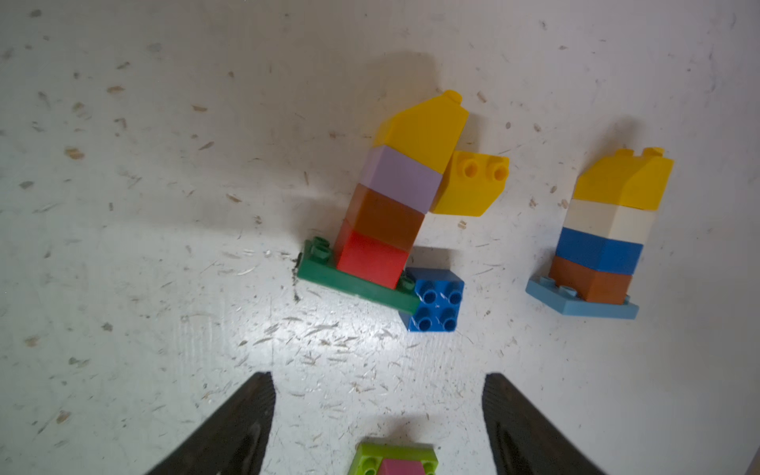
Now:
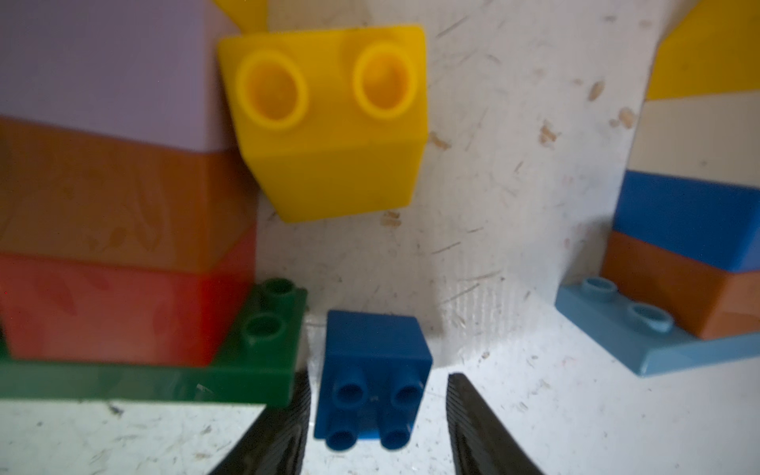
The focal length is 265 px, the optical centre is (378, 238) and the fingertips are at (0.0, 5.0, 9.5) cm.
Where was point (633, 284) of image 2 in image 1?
[562, 279]
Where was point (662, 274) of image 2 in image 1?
[573, 273]
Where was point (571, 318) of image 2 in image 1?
[533, 295]
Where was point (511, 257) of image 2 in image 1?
[509, 258]
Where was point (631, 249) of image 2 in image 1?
[562, 263]
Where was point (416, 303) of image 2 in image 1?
[462, 271]
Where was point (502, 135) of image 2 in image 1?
[515, 198]
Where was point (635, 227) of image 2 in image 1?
[564, 253]
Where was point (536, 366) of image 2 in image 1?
[511, 327]
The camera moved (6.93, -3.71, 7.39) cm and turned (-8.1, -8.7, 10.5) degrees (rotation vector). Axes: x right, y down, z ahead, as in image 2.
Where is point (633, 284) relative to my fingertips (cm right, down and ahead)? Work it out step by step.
In image 1: (562, 279)
Lens distortion: small
Corrected for the turn = (562, 279) rotated by (8.1, 8.7, -10.5) degrees = (630, 202)
Shift in y = 202 - 284 = -82 px
Pixels from centre = 202 - 238 = -36 px
Depth = (focal length · move down - pixels from centre · move ahead) / shift = (265 · (-3.71) - (-36) · 7.39) / (-82) = (-983.15 - (-266.04)) / (-82) = -717.11 / (-82) = 8.7 cm
Right of the camera = (x - centre x) · depth / focal length = (633 - 378) · 8.7 / 265 = 8.4 cm
Down from the camera = (y - centre y) · depth / focal length = (284 - 238) · 8.7 / 265 = 1.5 cm
Offset = (right, down, depth) - fingertips = (8.4, 1.5, 8.7) - (0.0, 5.0, 9.5) = (8.4, -3.5, -0.8) cm
Between the fingers? no
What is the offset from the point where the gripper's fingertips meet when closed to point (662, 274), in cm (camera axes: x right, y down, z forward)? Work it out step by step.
In image 1: (573, 273)
Lens distortion: small
Corrected for the turn = (573, 273) rotated by (8.1, 8.7, -10.5) degrees = (644, 193)
Shift in y = 193 - 274 = -81 px
Pixels from centre = 193 - 238 = -45 px
Depth = (focal length · move down - pixels from centre · move ahead) / shift = (265 · (-3.71) - (-45) · 7.39) / (-81) = (-983.15 - (-332.55)) / (-81) = -650.6 / (-81) = 8.0 cm
Right of the camera = (x - centre x) · depth / focal length = (662 - 378) · 8.0 / 265 = 8.6 cm
Down from the camera = (y - centre y) · depth / focal length = (274 - 238) · 8.0 / 265 = 1.1 cm
Offset = (right, down, depth) - fingertips = (8.6, 1.1, 8.0) - (0.0, 5.0, 9.5) = (8.6, -3.9, -1.5) cm
Between the fingers? no
